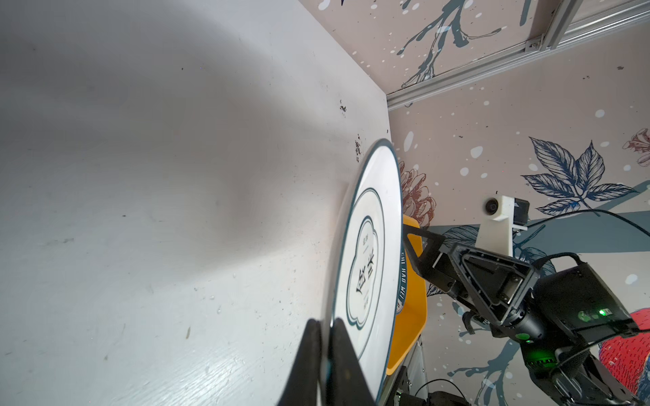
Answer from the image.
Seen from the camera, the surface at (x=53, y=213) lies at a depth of 13.7 cm.
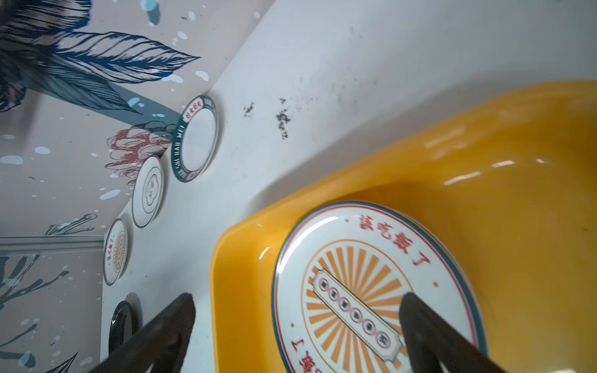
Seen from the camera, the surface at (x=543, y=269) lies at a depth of 14.9 cm.
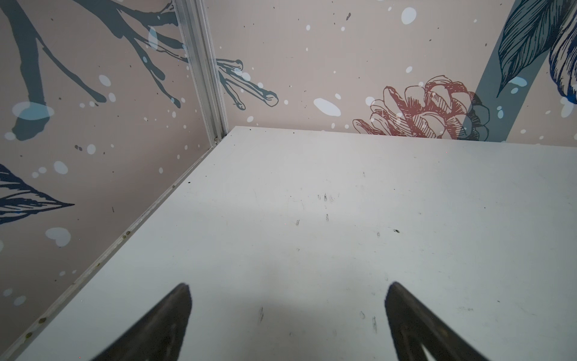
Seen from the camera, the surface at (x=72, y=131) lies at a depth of 24.6 cm.
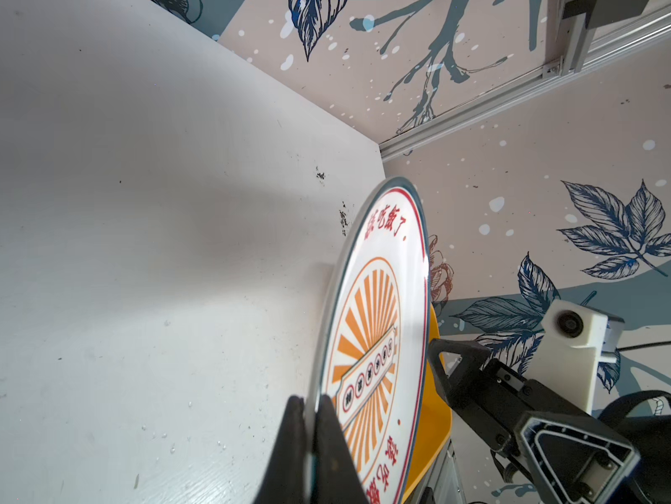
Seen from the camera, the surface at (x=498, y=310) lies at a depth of 72.6 cm.
